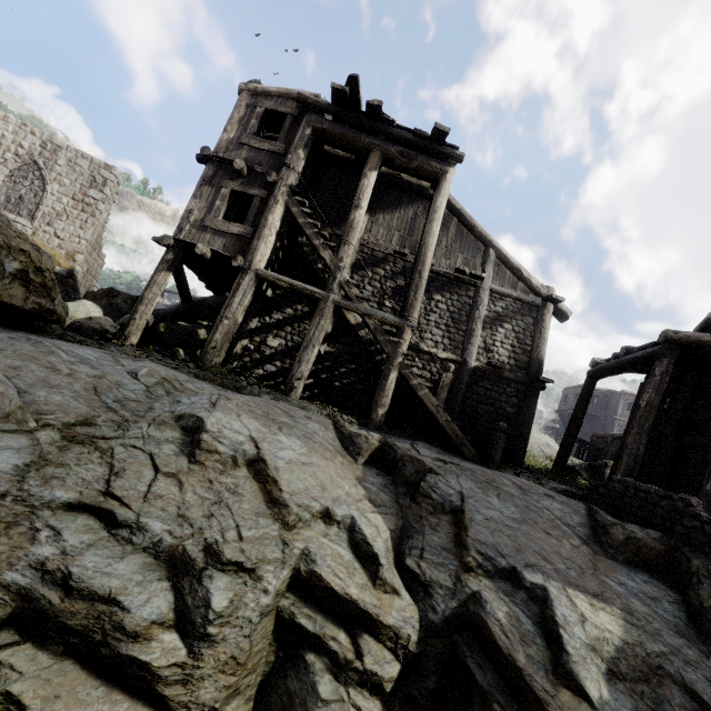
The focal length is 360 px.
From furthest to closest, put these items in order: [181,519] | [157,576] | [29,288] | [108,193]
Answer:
1. [108,193]
2. [29,288]
3. [181,519]
4. [157,576]

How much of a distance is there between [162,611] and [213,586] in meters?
0.55

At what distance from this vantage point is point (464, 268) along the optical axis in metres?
12.1

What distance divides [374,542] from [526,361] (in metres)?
9.33

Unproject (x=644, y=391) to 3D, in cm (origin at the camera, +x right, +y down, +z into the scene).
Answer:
(834, 104, 1024)

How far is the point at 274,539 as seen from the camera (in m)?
4.82

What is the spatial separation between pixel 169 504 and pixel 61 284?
18.4m

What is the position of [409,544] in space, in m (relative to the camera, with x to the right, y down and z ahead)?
(0.94, 3.29, 6.18)

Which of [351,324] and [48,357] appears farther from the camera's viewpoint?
[351,324]

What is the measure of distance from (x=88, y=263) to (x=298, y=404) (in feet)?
60.2

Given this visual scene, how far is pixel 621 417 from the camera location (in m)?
34.9

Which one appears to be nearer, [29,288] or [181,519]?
[181,519]

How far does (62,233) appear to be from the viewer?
1738 cm

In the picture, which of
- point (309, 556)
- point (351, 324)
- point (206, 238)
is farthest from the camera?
point (351, 324)

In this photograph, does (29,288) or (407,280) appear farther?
(407,280)

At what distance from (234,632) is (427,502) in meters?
4.05

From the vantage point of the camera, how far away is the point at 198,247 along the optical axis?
9.56 m

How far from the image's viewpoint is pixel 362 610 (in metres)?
4.89

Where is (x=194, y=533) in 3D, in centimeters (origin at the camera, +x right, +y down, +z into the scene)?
(-202, 225, 448)

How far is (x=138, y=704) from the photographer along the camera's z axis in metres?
3.78

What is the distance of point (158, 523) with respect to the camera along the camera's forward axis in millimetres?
4363

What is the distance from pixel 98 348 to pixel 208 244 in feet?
14.7

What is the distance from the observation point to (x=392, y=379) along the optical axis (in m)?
9.73
